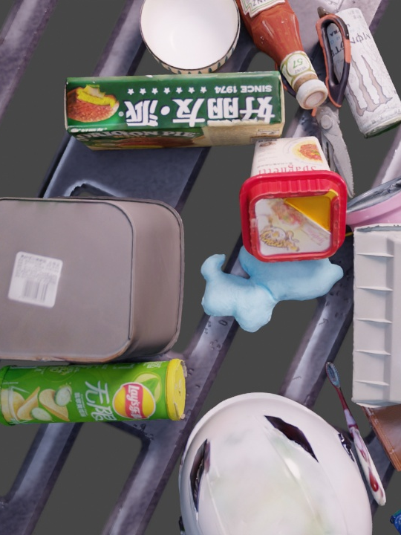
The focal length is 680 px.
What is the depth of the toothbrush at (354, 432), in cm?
83.7
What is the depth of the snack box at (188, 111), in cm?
79.2
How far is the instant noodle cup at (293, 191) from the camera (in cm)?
77.9
